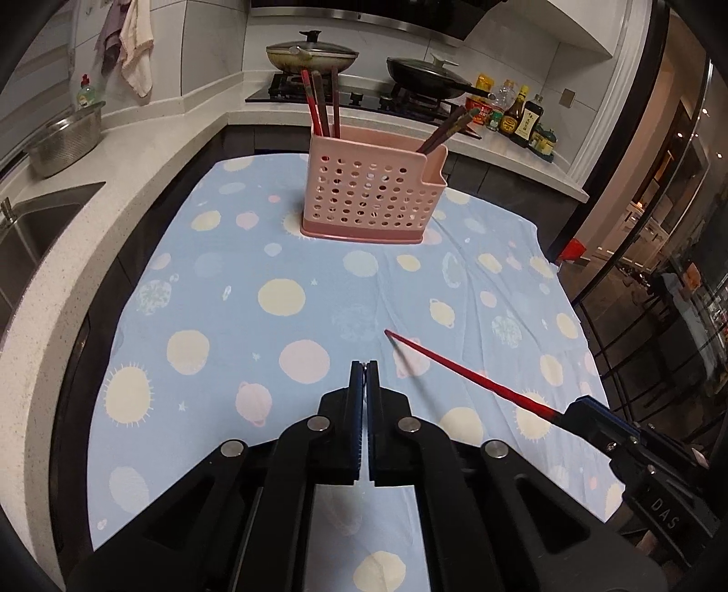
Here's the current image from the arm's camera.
Q: Does the spot at x=479, y=270 lie farther from the camera than the spot at x=420, y=61?
A: no
Q: Please tell me the depth of the spot at x=365, y=305 as seen from the camera.
A: 0.321 m
Q: need distance the spot at x=479, y=270 to the spot at x=397, y=439
A: 0.385 m
